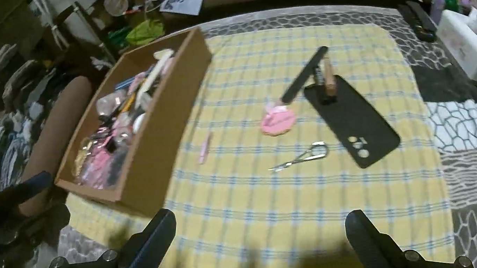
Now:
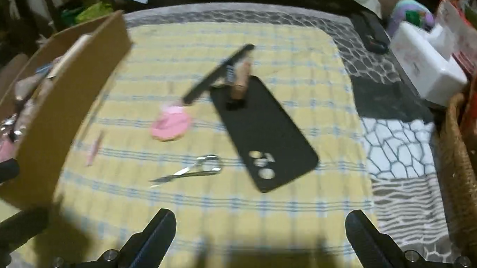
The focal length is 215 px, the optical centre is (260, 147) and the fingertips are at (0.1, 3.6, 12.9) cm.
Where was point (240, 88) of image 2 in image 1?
[332, 86]
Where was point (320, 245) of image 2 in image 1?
[409, 205]
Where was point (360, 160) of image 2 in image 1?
[429, 137]
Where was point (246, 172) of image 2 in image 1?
[348, 153]
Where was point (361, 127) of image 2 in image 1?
[426, 110]
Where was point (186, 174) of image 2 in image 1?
[301, 159]
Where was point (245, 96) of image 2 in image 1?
[336, 93]
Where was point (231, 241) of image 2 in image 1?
[345, 208]
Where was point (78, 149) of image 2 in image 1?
[188, 151]
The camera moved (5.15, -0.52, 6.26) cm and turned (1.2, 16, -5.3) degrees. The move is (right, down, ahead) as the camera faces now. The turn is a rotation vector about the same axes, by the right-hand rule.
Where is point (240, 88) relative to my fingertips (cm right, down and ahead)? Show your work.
Match in image 1: (332, 86)
Lens distortion: too large to triangulate
Depth ≈ 25.2 cm
Right of the camera ≈ -2.4 cm
Down from the camera ≈ -7.2 cm
From the fingertips = (right, down, depth) - fingertips = (-2.4, -7.2, 25.2) - (0.1, 3.6, 12.9) = (-2.5, -10.8, 12.3) cm
Would the fingertips close on that exact spot? no
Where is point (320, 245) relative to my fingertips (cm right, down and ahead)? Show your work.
Match in image 1: (409, 205)
Lens distortion: too large to triangulate
Depth ≈ 18.7 cm
Right of the camera ≈ 5.8 cm
Down from the camera ≈ 9.5 cm
From the fingertips = (right, down, depth) - fingertips = (5.8, 9.5, 18.7) - (0.1, 3.6, 12.9) = (5.7, 5.9, 5.8) cm
Would the fingertips close on that exact spot? no
